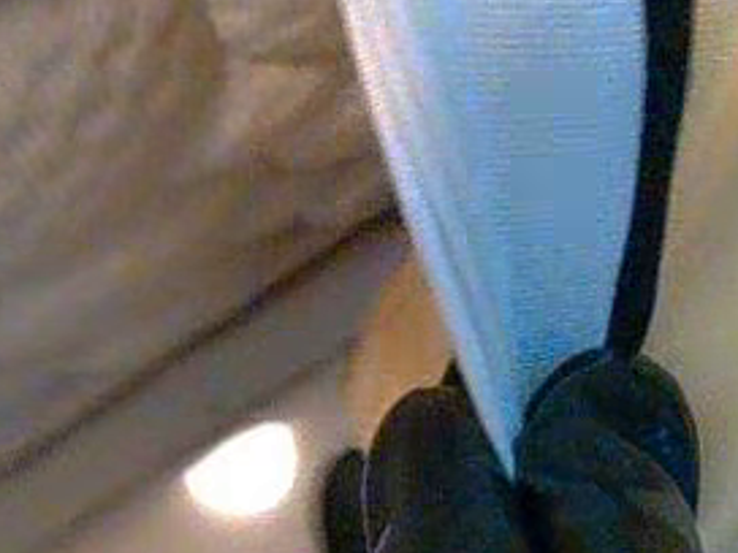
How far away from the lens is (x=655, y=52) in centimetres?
9.5

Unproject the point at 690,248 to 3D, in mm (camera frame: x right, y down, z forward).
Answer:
(32, -3, 108)

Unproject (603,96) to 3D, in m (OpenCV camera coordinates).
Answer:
(0.020, -0.015, 0.093)

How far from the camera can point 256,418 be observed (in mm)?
594

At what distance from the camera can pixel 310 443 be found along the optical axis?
59.5 centimetres

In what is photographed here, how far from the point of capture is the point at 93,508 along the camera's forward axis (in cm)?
59.7

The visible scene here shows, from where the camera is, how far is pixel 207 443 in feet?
1.95

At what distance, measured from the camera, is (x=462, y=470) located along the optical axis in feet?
0.26

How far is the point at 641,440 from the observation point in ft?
0.29

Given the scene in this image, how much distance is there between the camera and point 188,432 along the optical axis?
0.59 meters

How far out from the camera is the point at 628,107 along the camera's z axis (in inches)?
3.74
